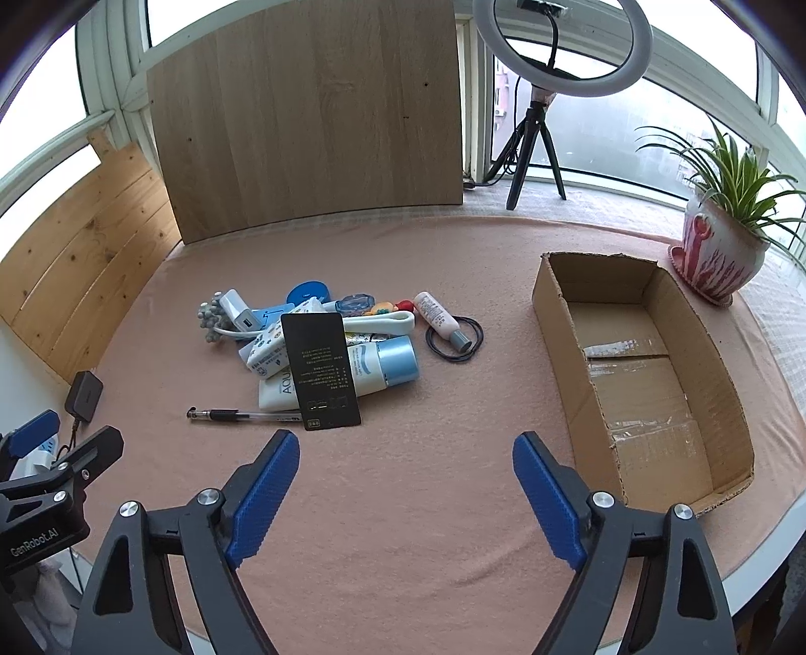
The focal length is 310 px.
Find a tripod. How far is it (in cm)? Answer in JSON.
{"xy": [533, 124], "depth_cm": 36.3}
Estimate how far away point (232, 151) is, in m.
0.38
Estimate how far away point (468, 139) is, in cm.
46.3
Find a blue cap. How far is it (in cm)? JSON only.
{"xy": [396, 353], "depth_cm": 25.2}
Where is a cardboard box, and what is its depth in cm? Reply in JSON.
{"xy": [659, 431], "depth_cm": 20.6}
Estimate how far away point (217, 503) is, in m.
0.07
